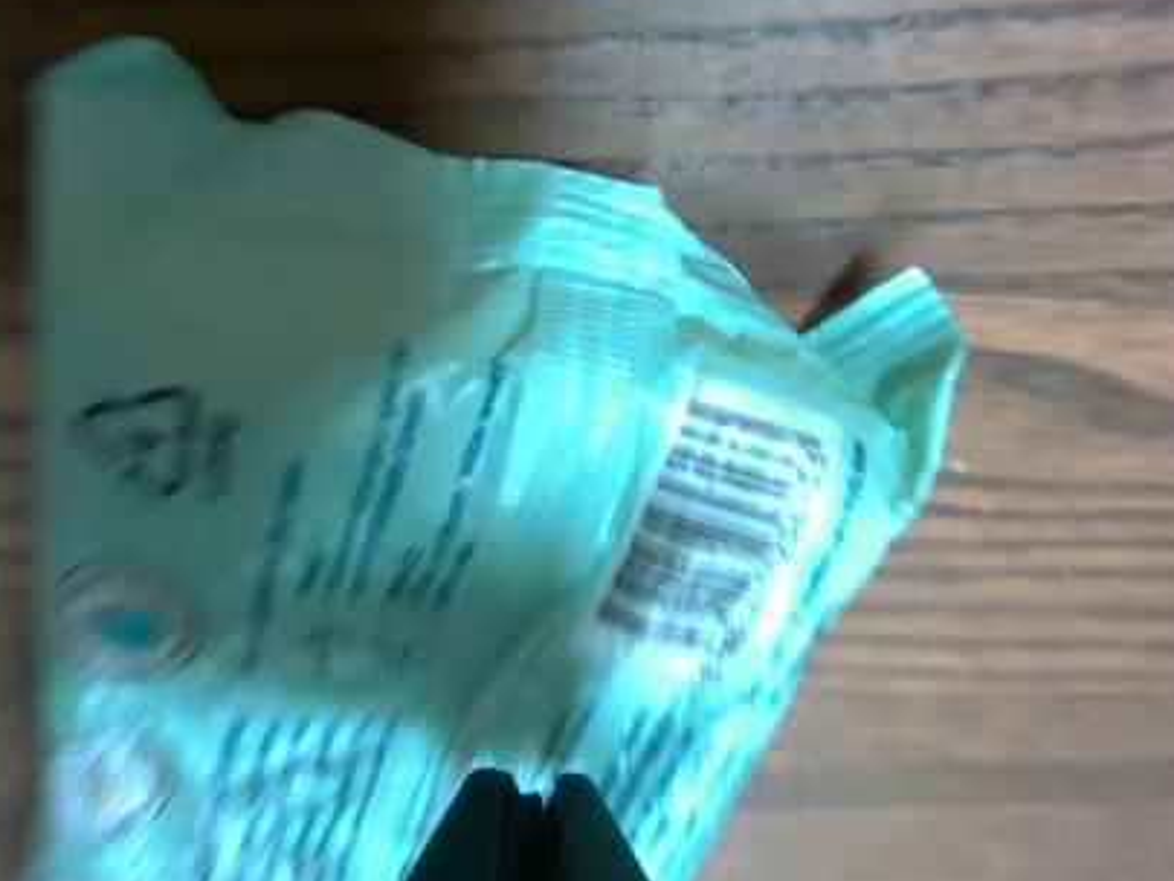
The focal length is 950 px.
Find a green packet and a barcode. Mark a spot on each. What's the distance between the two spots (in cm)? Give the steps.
Green packet: at (476, 499), depth ≈ 8.1 cm
Barcode: at (740, 485), depth ≈ 8.3 cm
Gap in the image plane ≈ 2.3 cm
Depth gap = 8.3 - 8.1 = 0.2 cm
Total distance = sqrt(gap in the image plane^2 + depth gap^2) = sqrt(2.3^2 + 0.2^2) = 2.3 cm
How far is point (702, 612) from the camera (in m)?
0.09
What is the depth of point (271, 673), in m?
0.09
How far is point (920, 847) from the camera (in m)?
0.15
